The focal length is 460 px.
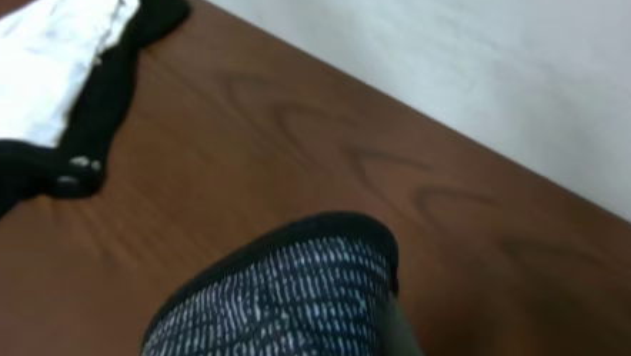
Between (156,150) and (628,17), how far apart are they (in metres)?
0.489

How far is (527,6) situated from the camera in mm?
392

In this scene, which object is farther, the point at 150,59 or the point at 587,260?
the point at 150,59

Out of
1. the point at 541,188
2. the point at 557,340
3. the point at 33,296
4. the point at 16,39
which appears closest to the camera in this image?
the point at 557,340

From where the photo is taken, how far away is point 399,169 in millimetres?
530

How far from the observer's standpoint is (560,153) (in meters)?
0.483

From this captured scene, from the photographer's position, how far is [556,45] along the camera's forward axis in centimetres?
39.9

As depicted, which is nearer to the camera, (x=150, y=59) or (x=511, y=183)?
(x=511, y=183)

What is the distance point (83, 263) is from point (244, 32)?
36.3 cm

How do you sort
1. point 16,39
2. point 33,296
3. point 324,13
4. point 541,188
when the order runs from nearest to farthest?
point 33,296
point 541,188
point 324,13
point 16,39

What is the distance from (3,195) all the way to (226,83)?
0.870ft

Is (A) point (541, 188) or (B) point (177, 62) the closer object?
(A) point (541, 188)

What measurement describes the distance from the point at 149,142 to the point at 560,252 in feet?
1.554

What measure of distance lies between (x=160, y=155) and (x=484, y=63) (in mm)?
371

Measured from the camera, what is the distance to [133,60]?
0.619 meters

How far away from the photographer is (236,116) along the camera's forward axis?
57.5 centimetres

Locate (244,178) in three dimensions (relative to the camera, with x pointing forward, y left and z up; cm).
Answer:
(52.7, 7.7, 0.1)

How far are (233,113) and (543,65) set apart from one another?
35.5cm

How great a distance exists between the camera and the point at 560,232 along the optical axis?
1.585 feet

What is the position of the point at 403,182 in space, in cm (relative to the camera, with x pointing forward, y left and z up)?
(52.1, -10.1, -0.5)

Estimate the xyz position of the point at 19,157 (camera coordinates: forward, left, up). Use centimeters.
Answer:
(51.0, 30.6, 2.2)

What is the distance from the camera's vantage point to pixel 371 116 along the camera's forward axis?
57.3 cm

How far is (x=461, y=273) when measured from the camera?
1.514 ft
